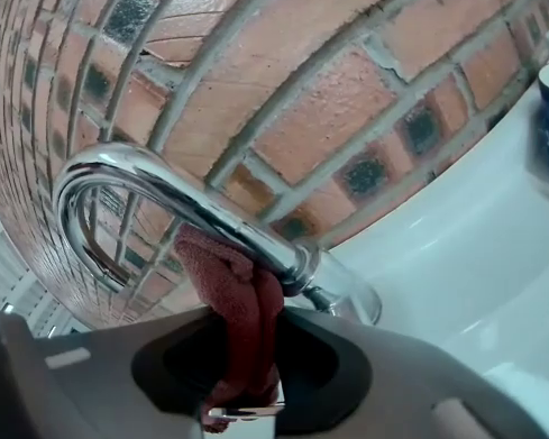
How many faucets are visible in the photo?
There is one faucet visible.

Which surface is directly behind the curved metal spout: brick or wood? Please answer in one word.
Brick

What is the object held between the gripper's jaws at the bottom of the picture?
It is a red cloth.

What is the direct line distance between the dark red cloth seen at 235,299 and the brick wall seen at 349,74? Roughly is fine. Say it as you would aloud.
One hundred sixty-one millimetres.

Is the chrome gooseneck faucet seen at 153,191 less than 50 millimetres out from the lens? Yes or no?
No.

Find out if the brick wall seen at 349,74 is farther than 190 millimetres from the camera
Yes or no?
No.

